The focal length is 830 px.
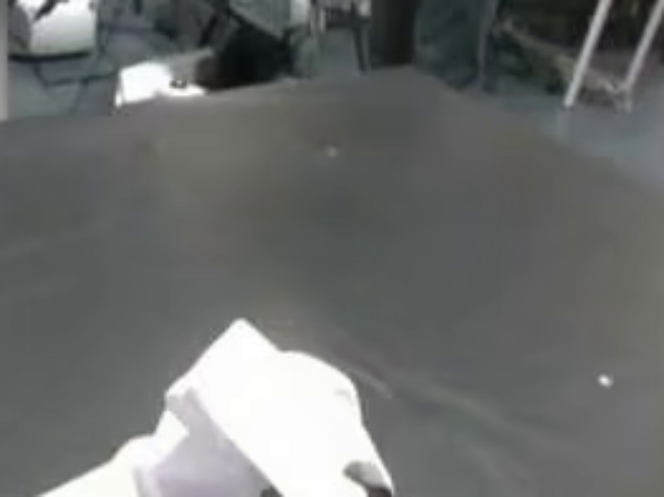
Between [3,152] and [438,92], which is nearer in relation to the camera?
[3,152]

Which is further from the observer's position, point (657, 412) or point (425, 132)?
point (425, 132)

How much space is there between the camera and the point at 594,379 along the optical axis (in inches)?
17.77

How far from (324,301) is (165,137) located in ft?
0.65

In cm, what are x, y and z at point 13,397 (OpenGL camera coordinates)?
(-13.7, -6.4, -34.8)

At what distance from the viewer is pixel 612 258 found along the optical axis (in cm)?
57.4

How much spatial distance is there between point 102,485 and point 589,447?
23.2 centimetres

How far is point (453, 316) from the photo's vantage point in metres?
0.47

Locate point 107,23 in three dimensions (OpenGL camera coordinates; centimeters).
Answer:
(-83.9, 83.0, -309.5)

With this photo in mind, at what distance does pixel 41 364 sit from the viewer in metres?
0.37

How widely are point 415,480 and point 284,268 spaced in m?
0.16

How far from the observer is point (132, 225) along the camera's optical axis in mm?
481

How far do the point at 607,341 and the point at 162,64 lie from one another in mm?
1985

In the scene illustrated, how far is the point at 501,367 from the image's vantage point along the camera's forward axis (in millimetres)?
442

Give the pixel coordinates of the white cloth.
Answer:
[243,415]

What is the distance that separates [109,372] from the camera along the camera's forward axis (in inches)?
14.75

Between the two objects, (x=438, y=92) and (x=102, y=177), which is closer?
(x=102, y=177)

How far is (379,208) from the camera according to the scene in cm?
56.4
